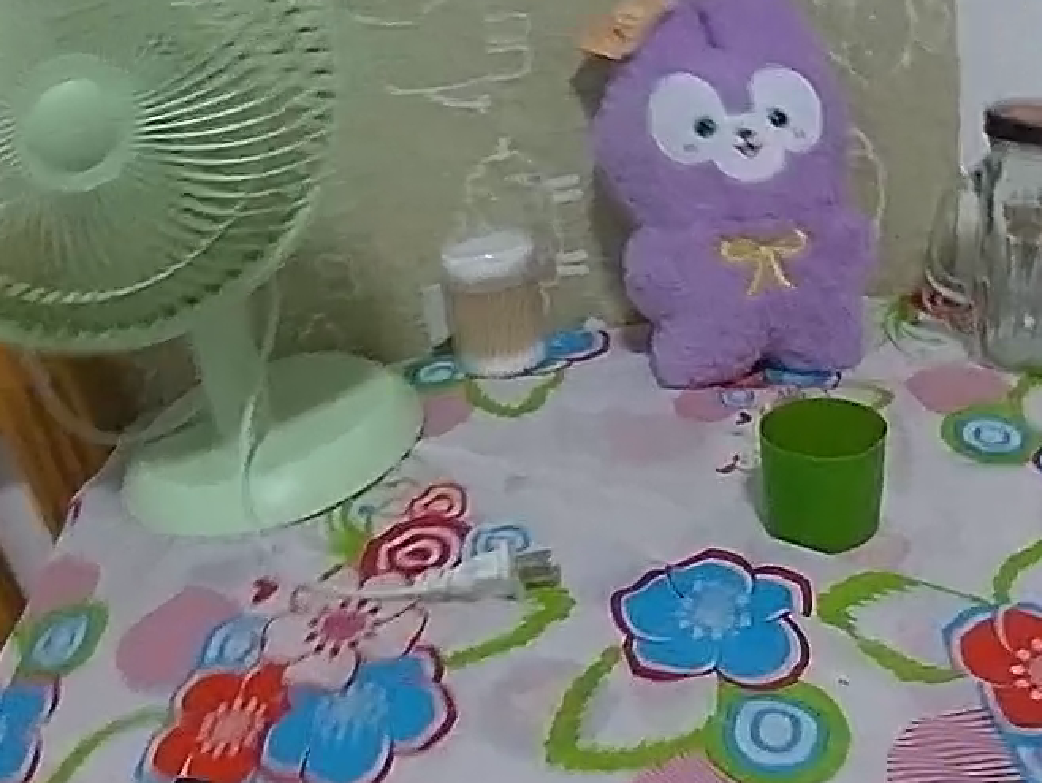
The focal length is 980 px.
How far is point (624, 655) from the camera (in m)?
0.354
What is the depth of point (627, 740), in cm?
31.7
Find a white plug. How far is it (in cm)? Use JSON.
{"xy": [450, 580], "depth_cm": 38.2}
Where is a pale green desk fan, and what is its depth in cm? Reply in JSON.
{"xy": [117, 168], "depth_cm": 30.7}
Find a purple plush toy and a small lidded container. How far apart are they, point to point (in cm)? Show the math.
Purple plush toy: pixel (741, 192), depth ≈ 47.6 cm
Small lidded container: pixel (493, 303), depth ≈ 53.6 cm
Difference in the image plane ≈ 14.2 cm
Depth difference = 53.6 - 47.6 = 6.0 cm
Straight-line distance = √(difference in the image plane² + depth difference²) = √(14.2² + 6.0²) = 15.4 cm
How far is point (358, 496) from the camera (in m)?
0.464
